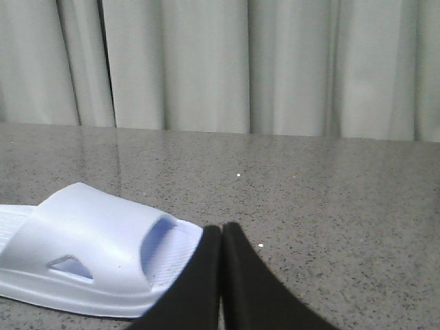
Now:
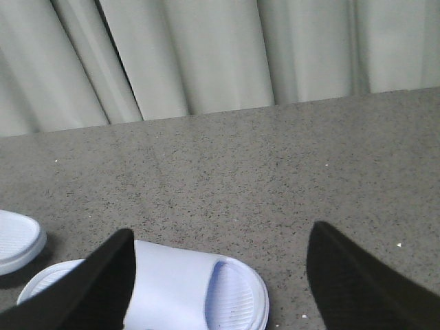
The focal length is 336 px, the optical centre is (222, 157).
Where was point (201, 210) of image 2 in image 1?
[158, 193]
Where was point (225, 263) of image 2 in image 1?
[175, 226]
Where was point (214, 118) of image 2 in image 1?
[188, 134]
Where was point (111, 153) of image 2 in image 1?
[74, 144]
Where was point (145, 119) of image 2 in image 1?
[118, 127]
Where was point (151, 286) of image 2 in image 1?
[85, 215]
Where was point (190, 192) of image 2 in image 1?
[149, 180]
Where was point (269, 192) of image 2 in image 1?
[233, 188]
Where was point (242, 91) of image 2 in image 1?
[221, 113]
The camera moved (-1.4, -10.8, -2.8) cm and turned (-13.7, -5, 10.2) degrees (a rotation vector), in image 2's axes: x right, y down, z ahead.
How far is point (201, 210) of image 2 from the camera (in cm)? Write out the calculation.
In image 1: (158, 193)
Lens distortion: small
Corrected for the turn = (158, 193) rotated by (13.7, 5, -10.2) degrees = (188, 121)
Shift in y = 121 - 210 = -89 px
Pixels from centre = 121 - 157 = -36 px
Depth = (focal length * move down - pixels from centre * move ahead) / shift = (336 * (-10.8) - (-36) * (-2.8)) / (-89) = (-3628.8 - 100.8) / (-89) = -3729.6 / (-89) = 41.9 cm
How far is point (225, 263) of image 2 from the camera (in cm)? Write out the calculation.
In image 1: (175, 226)
Lens distortion: small
Corrected for the turn = (175, 226) rotated by (13.7, 5, -10.2) degrees = (211, 149)
Shift in y = 149 - 263 = -114 px
Pixels from centre = 149 - 157 = -8 px
Depth = (focal length * move down - pixels from centre * move ahead) / shift = (336 * (-10.8) - (-8) * (-2.8)) / (-114) = (-3628.8 - 22.4) / (-114) = -3651.2 / (-114) = 32.0 cm
